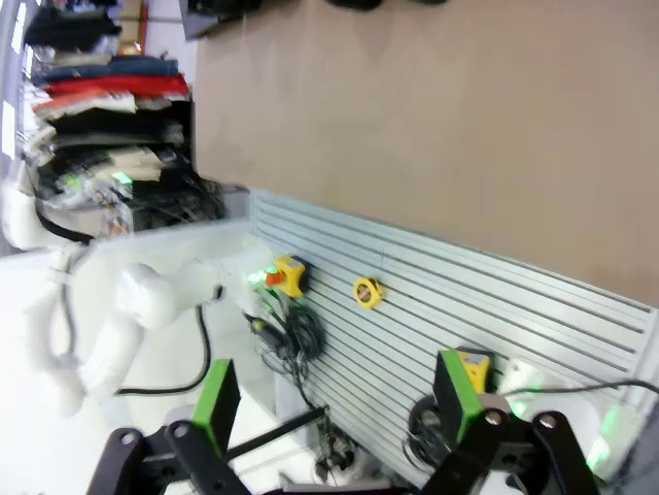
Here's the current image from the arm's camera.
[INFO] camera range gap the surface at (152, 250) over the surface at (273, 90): 1.24 m
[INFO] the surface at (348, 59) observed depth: 0.50 m
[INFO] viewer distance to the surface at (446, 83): 0.39 m
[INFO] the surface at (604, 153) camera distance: 0.27 m
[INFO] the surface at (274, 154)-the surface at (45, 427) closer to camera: the surface at (274, 154)
